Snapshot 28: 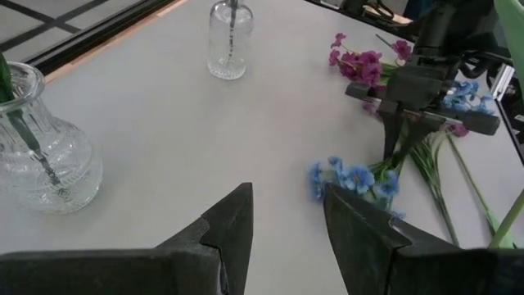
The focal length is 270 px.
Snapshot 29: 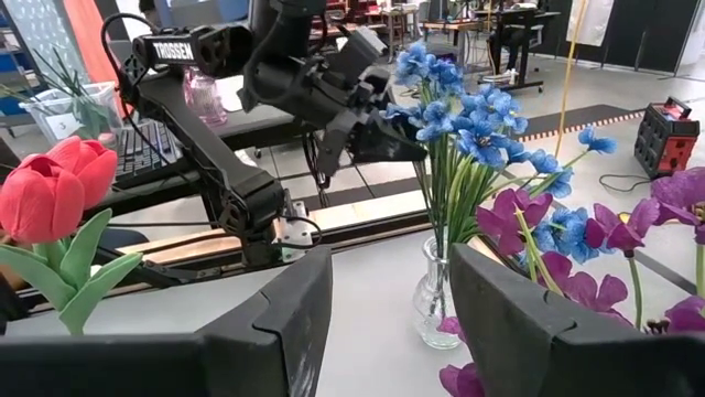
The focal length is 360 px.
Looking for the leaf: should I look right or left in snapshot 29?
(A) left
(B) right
A
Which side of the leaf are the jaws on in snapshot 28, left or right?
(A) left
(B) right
A
